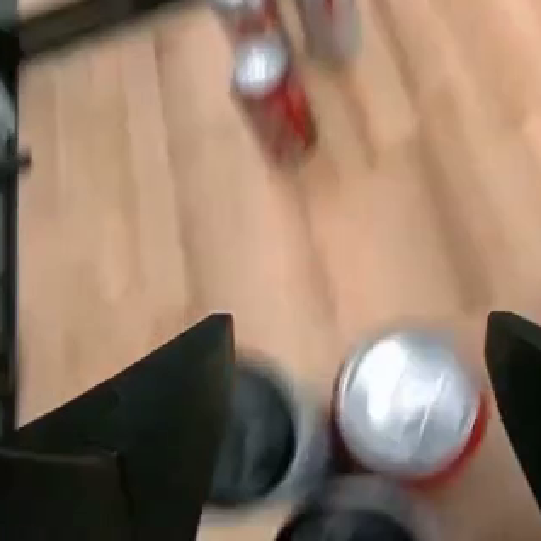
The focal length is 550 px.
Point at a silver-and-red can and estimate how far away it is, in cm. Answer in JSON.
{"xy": [271, 96], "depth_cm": 48.7}
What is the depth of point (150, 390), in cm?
7.2
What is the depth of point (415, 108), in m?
0.593
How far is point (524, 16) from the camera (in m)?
0.612
